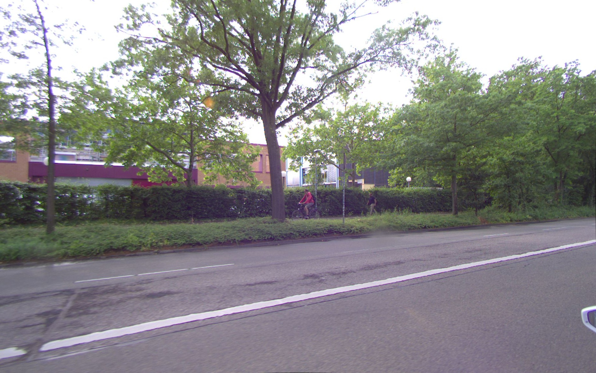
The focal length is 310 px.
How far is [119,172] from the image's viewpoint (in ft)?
95.1

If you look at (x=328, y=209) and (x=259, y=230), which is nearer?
(x=259, y=230)

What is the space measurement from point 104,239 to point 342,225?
27.3 feet

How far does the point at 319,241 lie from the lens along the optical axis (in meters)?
10.0

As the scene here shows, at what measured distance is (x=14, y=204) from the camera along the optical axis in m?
14.3

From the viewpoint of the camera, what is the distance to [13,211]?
14.1 meters

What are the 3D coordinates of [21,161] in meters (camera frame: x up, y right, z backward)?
(2.18, -23.19, -25.41)

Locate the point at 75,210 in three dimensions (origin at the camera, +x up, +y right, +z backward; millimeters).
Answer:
(-1045, -11394, -15466)

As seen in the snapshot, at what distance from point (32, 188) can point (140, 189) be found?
15.3 feet

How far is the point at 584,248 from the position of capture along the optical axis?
7.74 metres

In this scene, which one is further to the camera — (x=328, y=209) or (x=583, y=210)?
(x=583, y=210)

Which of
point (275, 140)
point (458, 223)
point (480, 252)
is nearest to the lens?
point (480, 252)

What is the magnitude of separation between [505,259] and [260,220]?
7584 mm

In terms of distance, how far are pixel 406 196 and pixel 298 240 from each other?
18976 millimetres

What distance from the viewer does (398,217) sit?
1471 cm

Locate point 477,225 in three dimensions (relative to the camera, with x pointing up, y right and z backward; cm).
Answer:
(-181, 914, -1575)

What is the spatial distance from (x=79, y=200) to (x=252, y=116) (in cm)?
1034

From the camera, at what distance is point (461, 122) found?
54.7ft

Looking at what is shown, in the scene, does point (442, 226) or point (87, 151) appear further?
point (87, 151)

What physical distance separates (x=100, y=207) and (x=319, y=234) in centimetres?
1243

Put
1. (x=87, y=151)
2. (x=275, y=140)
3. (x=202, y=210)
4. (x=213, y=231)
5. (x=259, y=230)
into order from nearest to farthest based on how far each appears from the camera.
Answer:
(x=213, y=231)
(x=259, y=230)
(x=275, y=140)
(x=202, y=210)
(x=87, y=151)

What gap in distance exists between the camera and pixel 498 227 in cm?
1375

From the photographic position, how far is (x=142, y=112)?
55.7 feet
